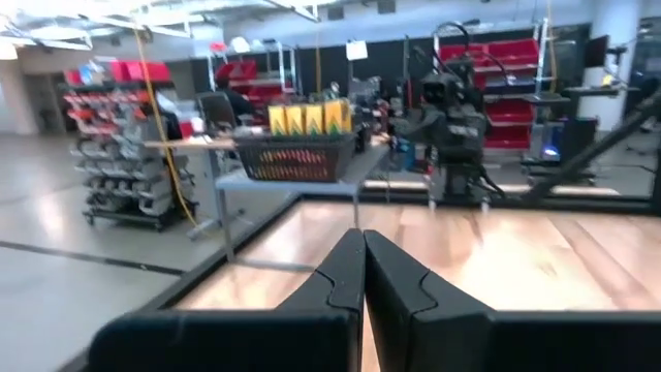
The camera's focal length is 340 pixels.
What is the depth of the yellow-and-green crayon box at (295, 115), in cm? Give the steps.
True size ~ 4.7 cm
Endpoints: (295, 105), (295, 134)
Apparent size = 134 - 105 = 29 px
Depth = focal length * true size / apparent size = 340 * 4.7 / 29 = 55.1 cm
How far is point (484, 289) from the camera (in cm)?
43.1
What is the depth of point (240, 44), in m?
4.79
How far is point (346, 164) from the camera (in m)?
0.50
